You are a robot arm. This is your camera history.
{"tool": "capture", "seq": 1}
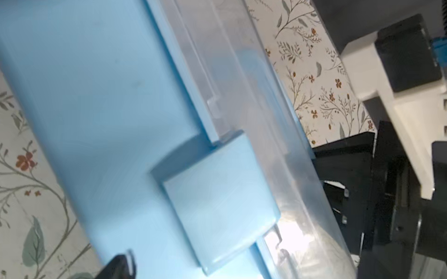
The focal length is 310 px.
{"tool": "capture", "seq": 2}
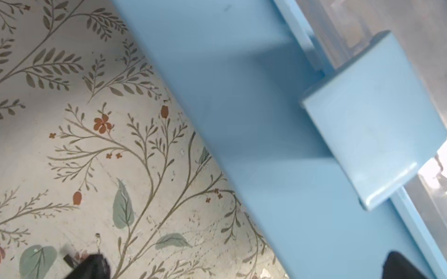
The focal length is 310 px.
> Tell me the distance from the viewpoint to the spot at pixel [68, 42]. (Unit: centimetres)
24.5
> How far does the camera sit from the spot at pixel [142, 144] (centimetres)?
25.6
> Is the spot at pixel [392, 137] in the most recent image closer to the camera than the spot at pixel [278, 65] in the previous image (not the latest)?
yes
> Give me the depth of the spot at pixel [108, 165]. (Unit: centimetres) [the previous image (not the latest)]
14.5
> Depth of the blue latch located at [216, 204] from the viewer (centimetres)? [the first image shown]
15.4
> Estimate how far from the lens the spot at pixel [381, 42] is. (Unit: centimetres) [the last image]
9.8
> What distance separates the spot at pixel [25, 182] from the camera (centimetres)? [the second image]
22.7
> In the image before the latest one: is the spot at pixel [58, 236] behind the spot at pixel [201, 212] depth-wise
yes
